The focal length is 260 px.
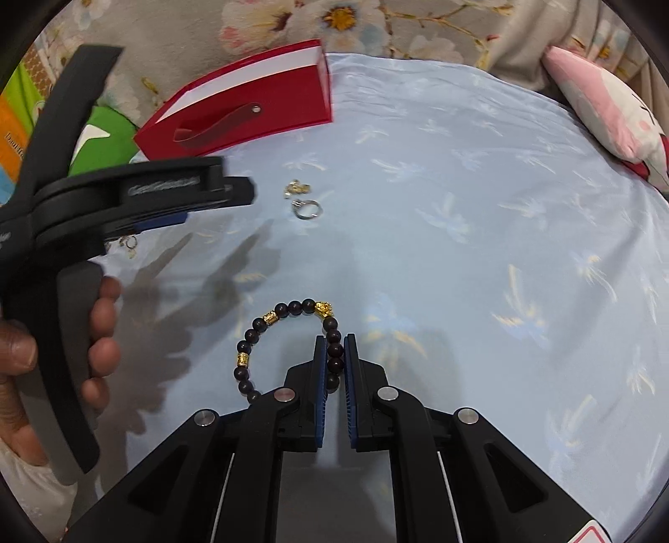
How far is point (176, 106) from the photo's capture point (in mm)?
382

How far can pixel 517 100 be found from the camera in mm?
326

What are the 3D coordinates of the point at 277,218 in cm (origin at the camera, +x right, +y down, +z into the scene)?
(-4.8, -5.1, 20.4)

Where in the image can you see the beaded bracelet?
(288, 335)

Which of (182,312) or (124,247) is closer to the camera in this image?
(182,312)

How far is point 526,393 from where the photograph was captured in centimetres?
9.8

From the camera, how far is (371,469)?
0.309 ft

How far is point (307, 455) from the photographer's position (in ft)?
0.34

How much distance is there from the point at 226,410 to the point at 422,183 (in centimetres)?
22.2

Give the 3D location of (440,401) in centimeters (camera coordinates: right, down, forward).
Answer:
(5.1, 5.8, 10.8)

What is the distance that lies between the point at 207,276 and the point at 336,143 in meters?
0.21

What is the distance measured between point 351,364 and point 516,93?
0.60m

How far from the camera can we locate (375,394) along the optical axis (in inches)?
2.92

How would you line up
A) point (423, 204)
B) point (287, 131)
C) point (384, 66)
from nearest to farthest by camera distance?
point (423, 204)
point (287, 131)
point (384, 66)

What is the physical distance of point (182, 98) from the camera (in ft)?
1.30

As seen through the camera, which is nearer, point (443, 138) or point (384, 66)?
point (443, 138)

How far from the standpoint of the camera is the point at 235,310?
15.8 cm

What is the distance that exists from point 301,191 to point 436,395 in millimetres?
192
